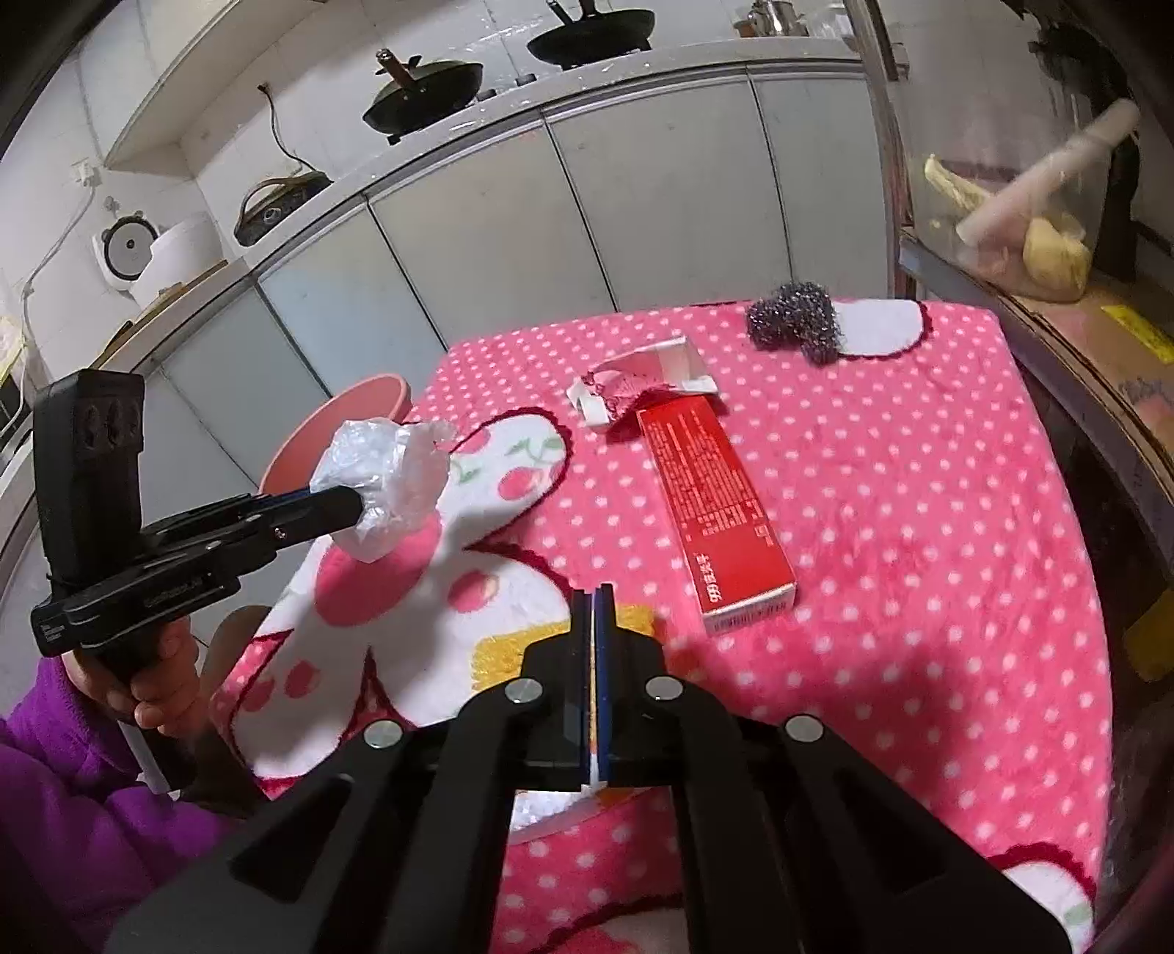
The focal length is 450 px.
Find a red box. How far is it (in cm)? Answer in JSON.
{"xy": [743, 577], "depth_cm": 17.1}
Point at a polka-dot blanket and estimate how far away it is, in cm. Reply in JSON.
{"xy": [943, 630], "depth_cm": 13.9}
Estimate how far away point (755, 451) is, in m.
0.24
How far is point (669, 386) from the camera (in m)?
0.26
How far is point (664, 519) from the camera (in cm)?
23.6
